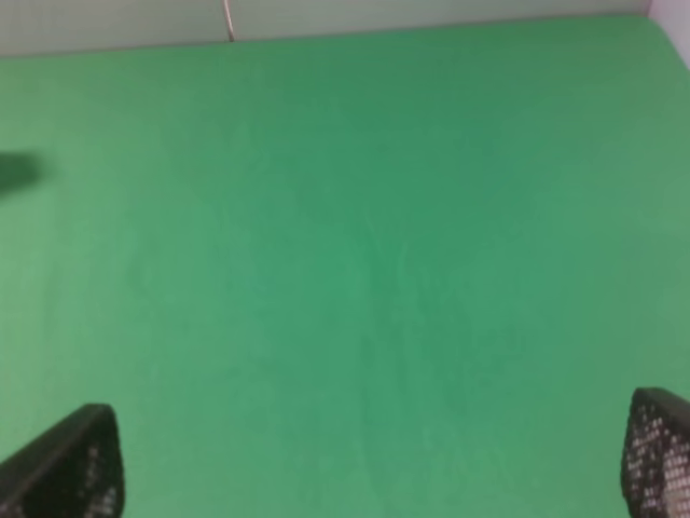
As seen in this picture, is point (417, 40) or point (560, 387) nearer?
point (560, 387)

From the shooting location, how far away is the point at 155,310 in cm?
45.0

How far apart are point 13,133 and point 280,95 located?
0.760 ft

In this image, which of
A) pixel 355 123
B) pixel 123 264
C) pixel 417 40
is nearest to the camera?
pixel 123 264

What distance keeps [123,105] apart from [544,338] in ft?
1.353

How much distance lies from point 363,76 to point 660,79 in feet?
0.870

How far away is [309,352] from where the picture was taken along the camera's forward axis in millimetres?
425

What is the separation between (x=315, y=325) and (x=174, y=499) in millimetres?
136

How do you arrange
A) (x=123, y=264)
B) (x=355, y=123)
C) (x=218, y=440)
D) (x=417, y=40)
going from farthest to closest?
(x=417, y=40) → (x=355, y=123) → (x=123, y=264) → (x=218, y=440)

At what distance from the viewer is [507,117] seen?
0.567 m

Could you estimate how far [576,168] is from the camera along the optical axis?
0.525m

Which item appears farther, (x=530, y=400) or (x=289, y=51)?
(x=289, y=51)

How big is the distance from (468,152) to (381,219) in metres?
0.104

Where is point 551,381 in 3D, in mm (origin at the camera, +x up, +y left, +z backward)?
(-75, -126, -408)

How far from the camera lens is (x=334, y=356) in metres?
0.422

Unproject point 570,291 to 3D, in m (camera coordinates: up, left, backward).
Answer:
(-0.022, -0.152, -0.450)

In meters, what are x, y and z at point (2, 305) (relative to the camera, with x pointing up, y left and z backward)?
(-0.032, 0.237, -0.456)

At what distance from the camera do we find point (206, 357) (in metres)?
0.425

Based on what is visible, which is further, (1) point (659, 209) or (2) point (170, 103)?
(2) point (170, 103)

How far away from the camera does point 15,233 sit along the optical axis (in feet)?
1.634

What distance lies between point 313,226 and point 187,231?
0.312 feet

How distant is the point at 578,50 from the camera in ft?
2.049

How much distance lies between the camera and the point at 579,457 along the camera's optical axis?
0.378m
